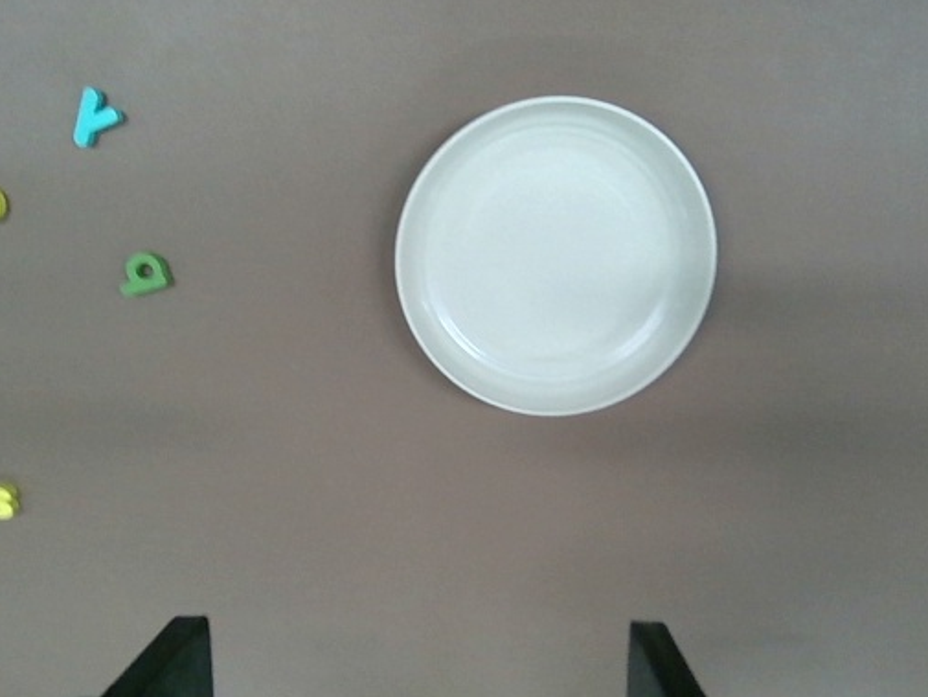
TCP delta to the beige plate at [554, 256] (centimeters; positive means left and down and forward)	-6.6, -10.3, +30.8
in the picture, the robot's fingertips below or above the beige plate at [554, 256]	below
